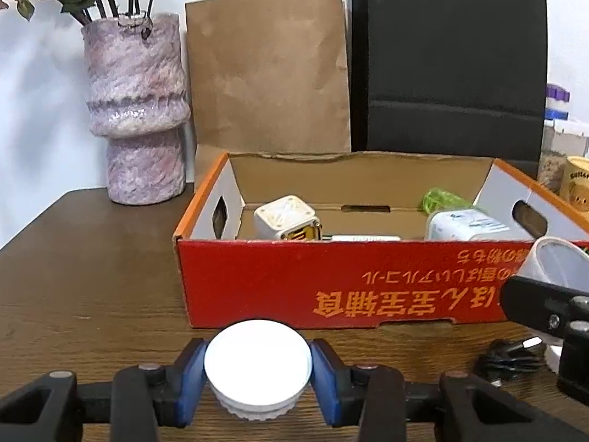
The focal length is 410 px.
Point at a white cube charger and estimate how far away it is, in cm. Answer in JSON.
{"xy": [286, 219], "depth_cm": 33.1}
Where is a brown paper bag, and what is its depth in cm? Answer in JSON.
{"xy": [268, 72], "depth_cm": 48.6}
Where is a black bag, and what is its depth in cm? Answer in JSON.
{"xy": [449, 57], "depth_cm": 42.2}
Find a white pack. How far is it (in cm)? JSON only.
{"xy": [465, 226], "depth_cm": 32.6}
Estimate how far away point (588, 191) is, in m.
0.41
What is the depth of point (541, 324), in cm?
12.5
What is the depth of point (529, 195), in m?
0.36
